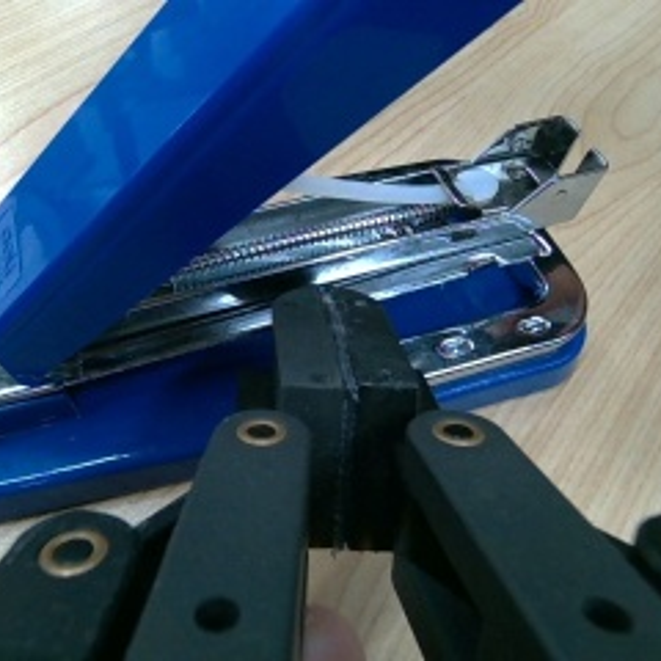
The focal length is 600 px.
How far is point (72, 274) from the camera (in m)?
0.080
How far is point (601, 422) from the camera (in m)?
0.124
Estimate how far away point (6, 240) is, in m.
0.093
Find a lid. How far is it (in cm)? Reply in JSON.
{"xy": [246, 81], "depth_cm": 6.4}
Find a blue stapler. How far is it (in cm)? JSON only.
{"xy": [108, 265], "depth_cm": 8.0}
